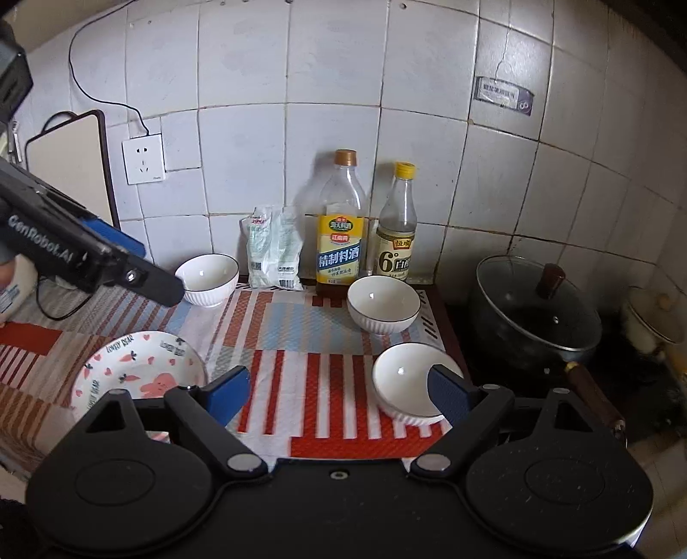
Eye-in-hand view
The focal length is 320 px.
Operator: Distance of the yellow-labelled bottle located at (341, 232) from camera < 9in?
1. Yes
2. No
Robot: 2.
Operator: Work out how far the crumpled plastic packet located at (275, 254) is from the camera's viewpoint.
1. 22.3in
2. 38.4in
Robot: 1.
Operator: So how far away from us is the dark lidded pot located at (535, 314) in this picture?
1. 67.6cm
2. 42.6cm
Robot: 2.
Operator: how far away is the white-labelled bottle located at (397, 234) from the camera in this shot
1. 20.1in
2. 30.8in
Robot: 1.
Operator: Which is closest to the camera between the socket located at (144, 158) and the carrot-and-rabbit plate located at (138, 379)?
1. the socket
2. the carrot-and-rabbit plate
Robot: 2.
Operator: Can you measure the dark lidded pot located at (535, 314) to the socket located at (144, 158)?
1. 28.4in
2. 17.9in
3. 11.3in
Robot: 1.
